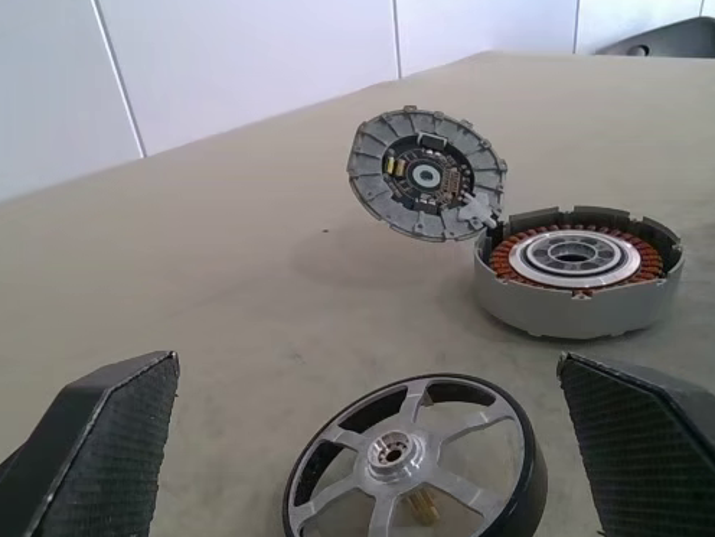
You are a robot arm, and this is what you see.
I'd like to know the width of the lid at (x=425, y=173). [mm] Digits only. 84
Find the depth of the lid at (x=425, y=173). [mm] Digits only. 306
